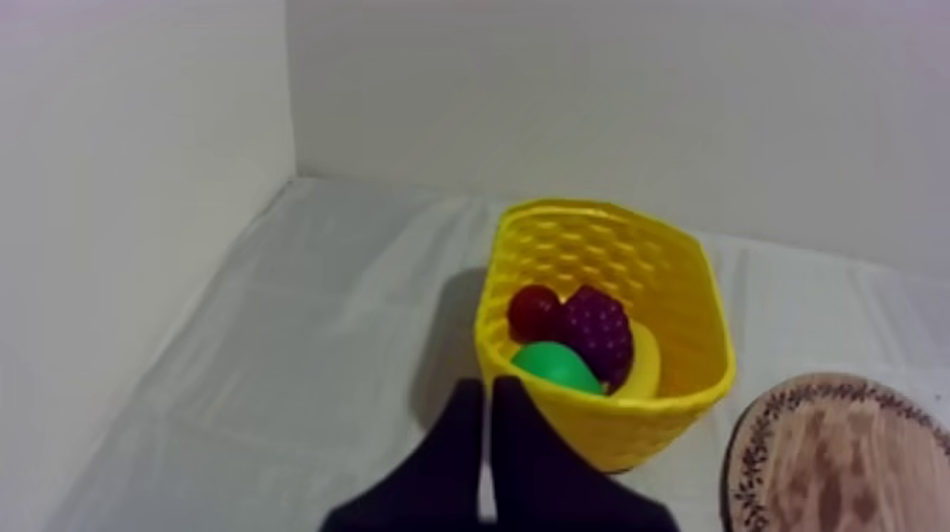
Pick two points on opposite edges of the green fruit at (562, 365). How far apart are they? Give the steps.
Real span ≈ 6.3 cm
Edge pixels: (521, 349), (595, 378)
Span in pixels = √((595 - 521)² + (378 - 349)²) = 79 px
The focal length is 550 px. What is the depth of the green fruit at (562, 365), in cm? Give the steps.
Depth = focal length · real span / span in pixels = 550 · 6.3 / 79 = 43.9 cm
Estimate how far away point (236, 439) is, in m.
0.412
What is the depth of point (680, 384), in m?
0.431
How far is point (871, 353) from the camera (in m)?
0.516
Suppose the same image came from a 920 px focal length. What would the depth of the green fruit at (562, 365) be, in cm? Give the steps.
Depth = focal length · real span / span in pixels = 920 · 6.3 / 79 = 73.4 cm
